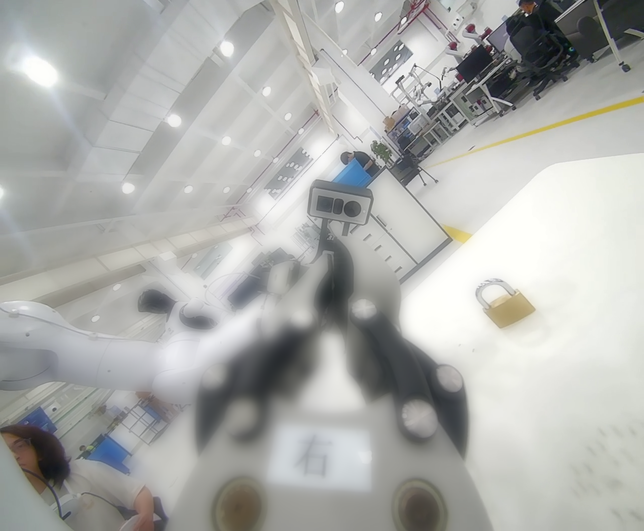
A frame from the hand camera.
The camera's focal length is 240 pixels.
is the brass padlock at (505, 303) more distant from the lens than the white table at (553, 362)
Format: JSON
{"value": true}
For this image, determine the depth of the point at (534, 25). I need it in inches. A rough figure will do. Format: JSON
{"value_in": 105}
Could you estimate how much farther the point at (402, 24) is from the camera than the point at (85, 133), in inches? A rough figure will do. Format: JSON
{"value_in": 110}
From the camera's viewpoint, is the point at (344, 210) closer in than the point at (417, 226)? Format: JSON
{"value": true}
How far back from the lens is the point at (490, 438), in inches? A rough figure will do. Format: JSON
{"value_in": 8}
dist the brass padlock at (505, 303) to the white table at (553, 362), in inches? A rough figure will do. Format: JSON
{"value_in": 3}
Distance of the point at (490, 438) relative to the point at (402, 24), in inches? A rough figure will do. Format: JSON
{"value_in": 307}
